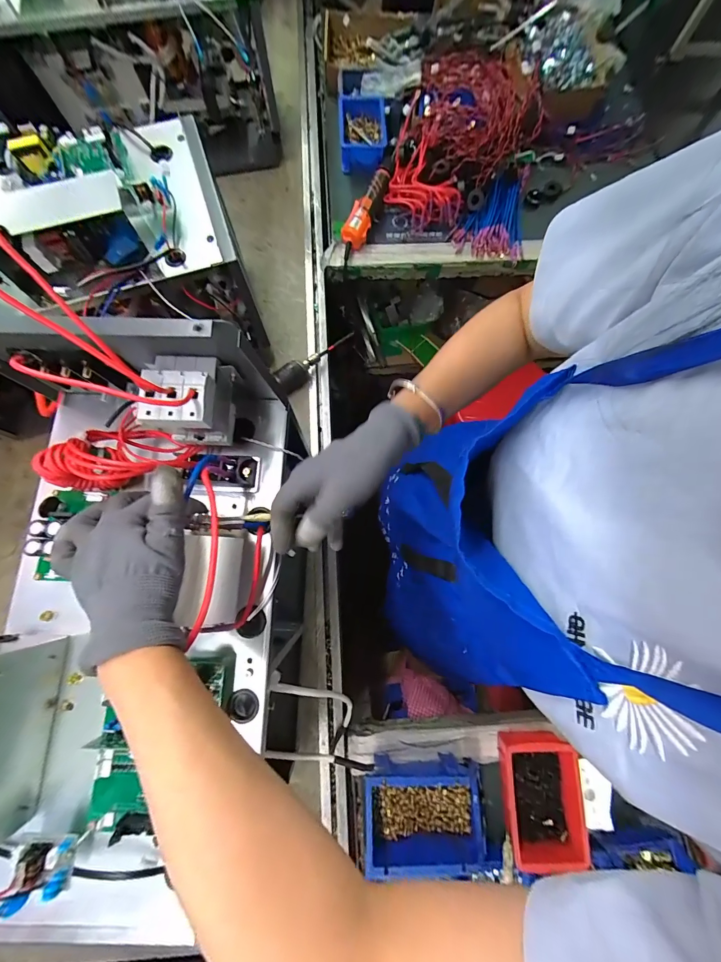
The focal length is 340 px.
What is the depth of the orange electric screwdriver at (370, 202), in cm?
71.7
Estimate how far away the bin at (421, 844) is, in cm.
46.8
